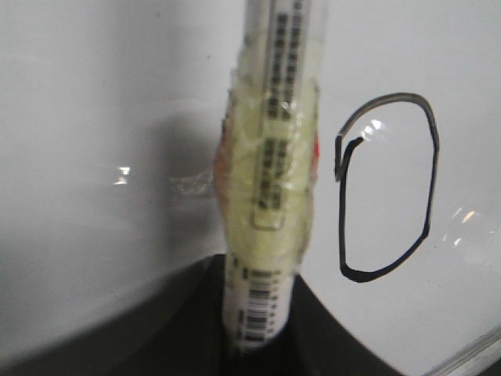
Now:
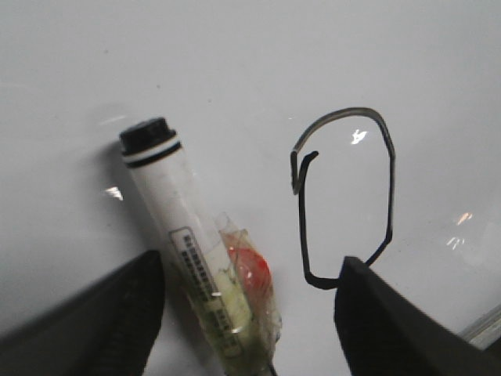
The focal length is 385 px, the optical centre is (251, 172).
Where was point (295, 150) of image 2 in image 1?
[340, 135]
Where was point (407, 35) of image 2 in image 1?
[461, 19]
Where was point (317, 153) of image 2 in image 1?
[362, 139]
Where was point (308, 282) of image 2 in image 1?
[342, 274]
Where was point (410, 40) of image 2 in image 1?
[464, 24]
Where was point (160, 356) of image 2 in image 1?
hidden
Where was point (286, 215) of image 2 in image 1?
[327, 203]
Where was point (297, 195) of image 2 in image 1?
[338, 182]
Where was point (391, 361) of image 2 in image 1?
on the gripper
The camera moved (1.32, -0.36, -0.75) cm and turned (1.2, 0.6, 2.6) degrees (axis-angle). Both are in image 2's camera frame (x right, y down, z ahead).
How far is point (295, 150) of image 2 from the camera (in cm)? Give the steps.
In image 1: (340, 135)
Lens distortion: small
With the camera's turn undone = (340, 135) rotated by (-1.2, -0.6, -2.6) degrees = (334, 139)
Shift in x = 334 - 295 = 39 px
Pixels from centre = 334 - 251 = 83 px
Depth = (focal length * move right - pixels from centre * move ahead) / shift = (385 * 1.32 - 83 * (-0.75)) / 39 = (508.2 - (-62.25)) / 39 = 570.45 / 39 = 14.6 cm
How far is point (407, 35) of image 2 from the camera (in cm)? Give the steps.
In image 1: (461, 19)
Lens distortion: small
With the camera's turn undone = (461, 19) rotated by (-1.2, -0.6, -2.6) degrees = (447, 20)
Shift in x = 447 - 407 = 40 px
Pixels from centre = 447 - 251 = 196 px
Depth = (focal length * move right - pixels from centre * move ahead) / shift = (385 * 1.32 - 196 * (-0.75)) / 40 = (508.2 - (-147)) / 40 = 655.2 / 40 = 16.4 cm
